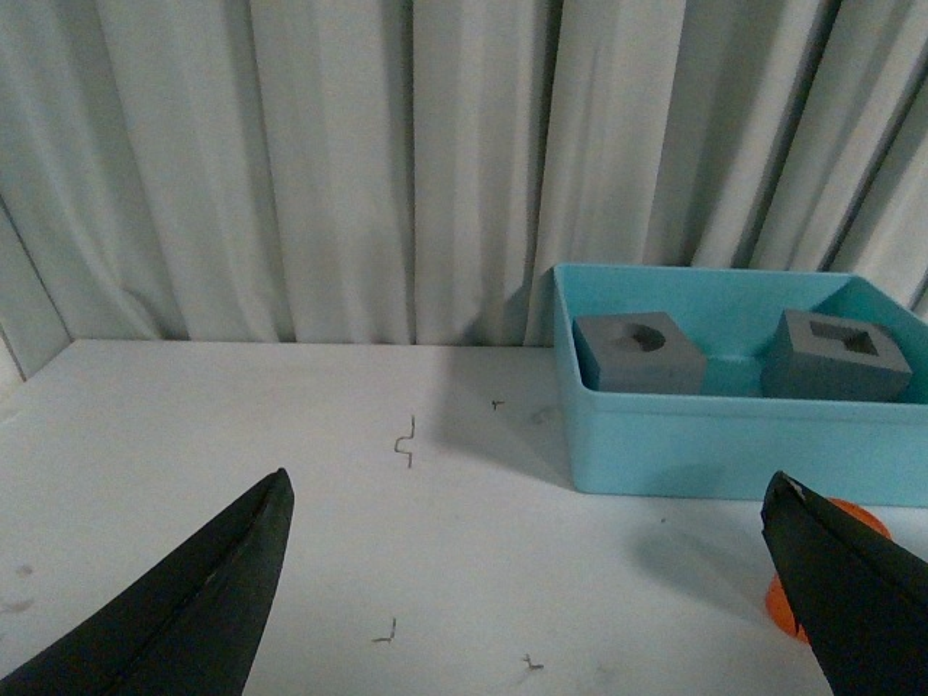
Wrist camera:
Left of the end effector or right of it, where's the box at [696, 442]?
Hmm, right.
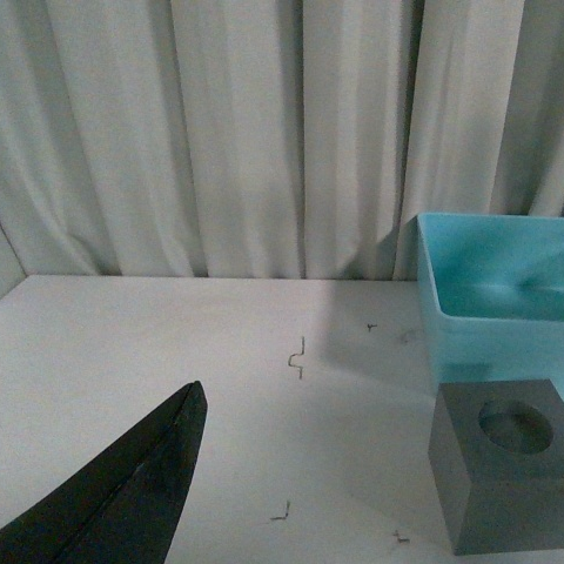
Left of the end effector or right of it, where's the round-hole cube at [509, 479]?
Hmm, right.
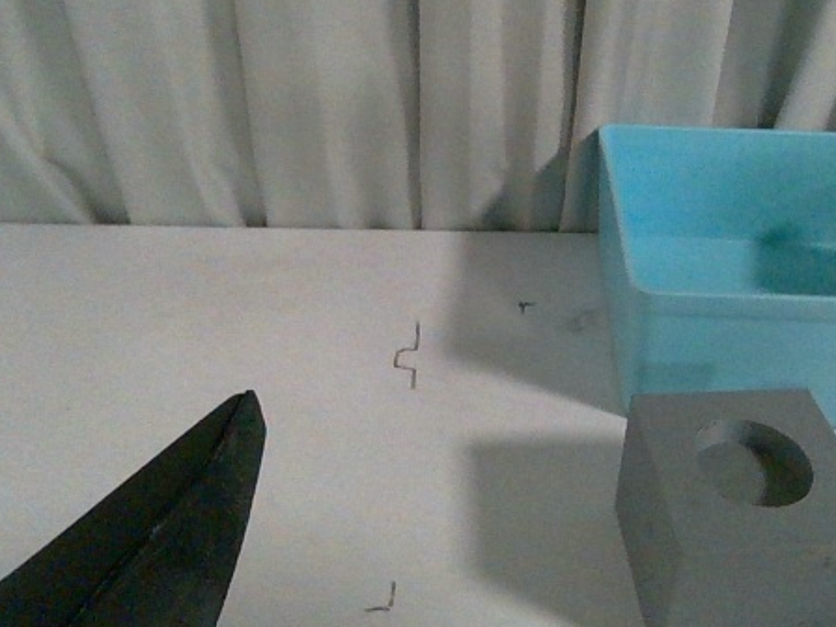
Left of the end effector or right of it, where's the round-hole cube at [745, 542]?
Hmm, right.
